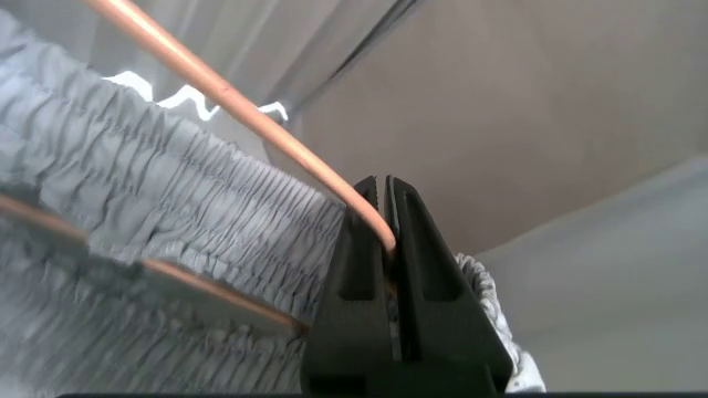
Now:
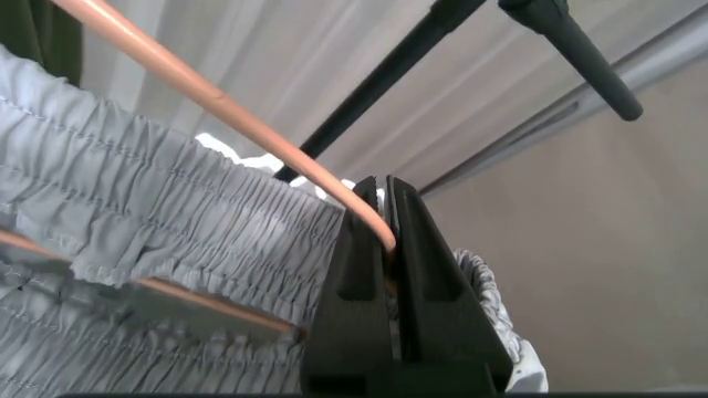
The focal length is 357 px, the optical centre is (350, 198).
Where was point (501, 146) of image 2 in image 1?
[388, 27]
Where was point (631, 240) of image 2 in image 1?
[513, 95]
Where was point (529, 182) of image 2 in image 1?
[418, 59]
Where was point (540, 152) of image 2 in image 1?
[424, 24]
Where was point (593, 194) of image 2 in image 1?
[477, 56]
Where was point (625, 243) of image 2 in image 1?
[509, 100]
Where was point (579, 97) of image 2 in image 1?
out of view
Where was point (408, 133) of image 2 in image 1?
[285, 24]
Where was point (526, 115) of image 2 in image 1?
out of view
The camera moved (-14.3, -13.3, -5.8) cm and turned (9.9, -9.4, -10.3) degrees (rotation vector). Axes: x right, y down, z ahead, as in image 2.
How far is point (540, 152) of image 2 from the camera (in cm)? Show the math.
In image 1: (424, 24)
Lens distortion: small
Corrected for the turn = (424, 24) rotated by (-9.9, 9.4, 10.3) degrees = (506, 108)
Disparity in y = 108 - 152 = -44 px
Pixels from centre = 108 - 198 = -90 px
Depth = (focal length × move down - pixels from centre × move ahead) / disparity = (357 × (-13.3) - (-90) × (-5.8)) / (-44) = (-4748.1 - 522) / (-44) = -5270.1 / (-44) = 119.8 cm
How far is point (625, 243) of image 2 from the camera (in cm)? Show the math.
In image 1: (509, 100)
Lens distortion: too large to triangulate
Depth ≈ 93.9 cm
